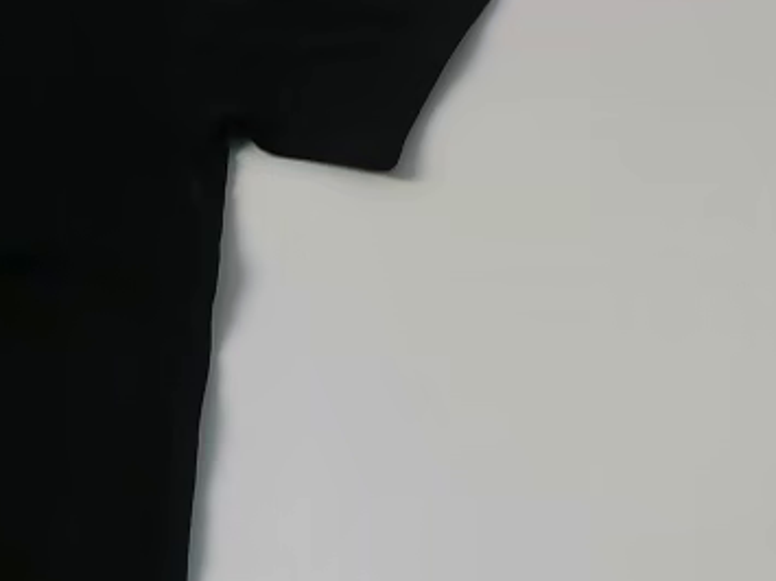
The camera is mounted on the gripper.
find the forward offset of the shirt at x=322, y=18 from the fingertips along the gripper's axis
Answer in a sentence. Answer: Ignoring sideways offset, the shirt at x=322, y=18 is ahead of the fingertips along the approach axis by 17.2 inches.
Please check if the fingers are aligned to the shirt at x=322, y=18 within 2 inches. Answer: no
